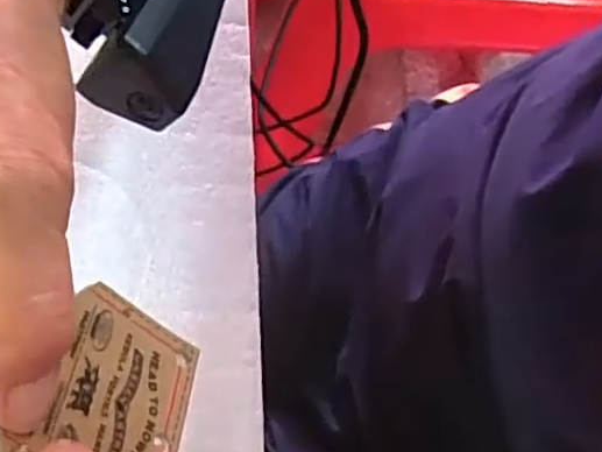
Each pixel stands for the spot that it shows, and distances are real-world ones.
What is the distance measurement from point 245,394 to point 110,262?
0.066 metres

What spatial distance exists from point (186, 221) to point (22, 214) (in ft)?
0.405

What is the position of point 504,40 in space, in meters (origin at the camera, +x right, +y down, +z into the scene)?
(0.171, -0.160, 0.718)

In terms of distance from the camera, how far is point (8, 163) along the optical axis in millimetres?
158

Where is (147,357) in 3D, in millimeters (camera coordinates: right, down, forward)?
(-46, 39, 224)

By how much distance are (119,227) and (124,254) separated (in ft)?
0.034

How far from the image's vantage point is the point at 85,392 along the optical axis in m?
0.201

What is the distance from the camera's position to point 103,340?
0.213 meters

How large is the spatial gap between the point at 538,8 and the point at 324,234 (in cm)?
37.8

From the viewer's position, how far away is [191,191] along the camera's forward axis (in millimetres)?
285

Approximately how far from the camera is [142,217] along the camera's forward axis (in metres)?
0.277

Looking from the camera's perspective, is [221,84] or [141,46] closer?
[141,46]

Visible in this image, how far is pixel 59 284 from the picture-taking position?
0.529 feet

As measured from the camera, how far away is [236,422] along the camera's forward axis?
0.865 ft

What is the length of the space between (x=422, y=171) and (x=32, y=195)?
0.253 meters

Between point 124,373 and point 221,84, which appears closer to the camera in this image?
point 124,373

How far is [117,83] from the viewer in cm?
22.3

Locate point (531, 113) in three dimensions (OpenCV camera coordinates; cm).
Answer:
(9.1, -4.5, 33.5)

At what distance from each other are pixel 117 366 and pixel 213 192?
0.091 meters

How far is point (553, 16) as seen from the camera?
706 millimetres
